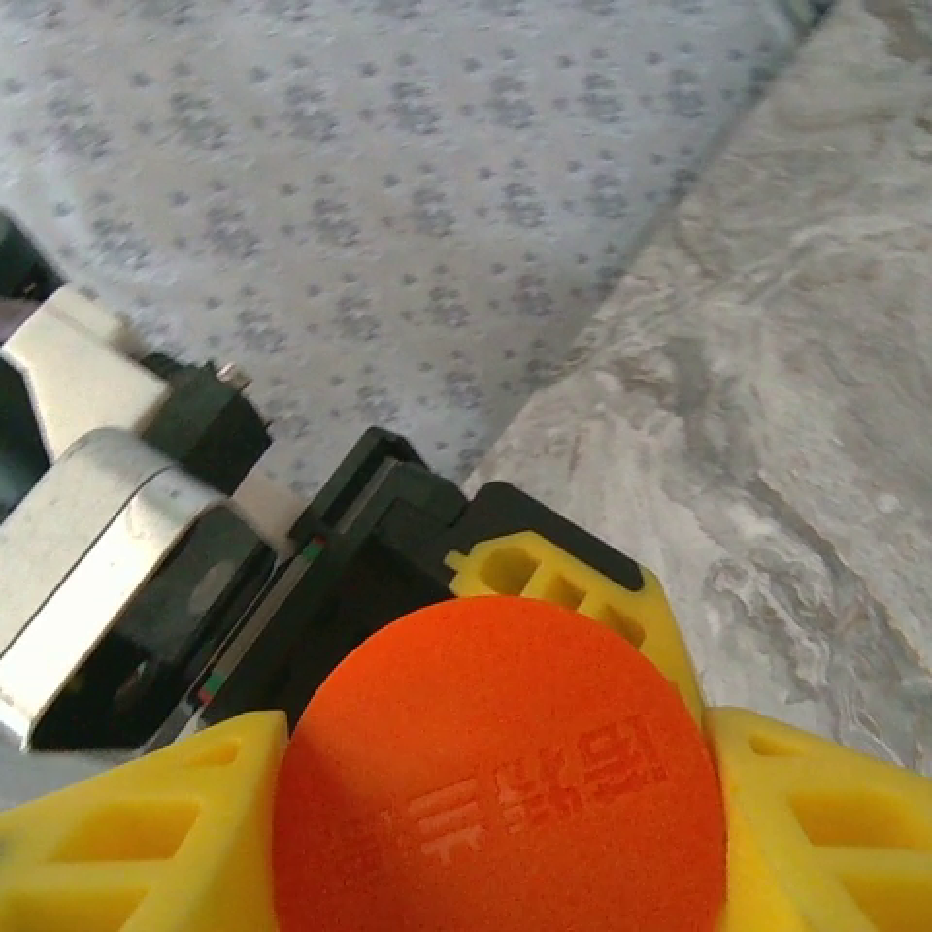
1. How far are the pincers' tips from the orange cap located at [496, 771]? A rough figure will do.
11 mm.
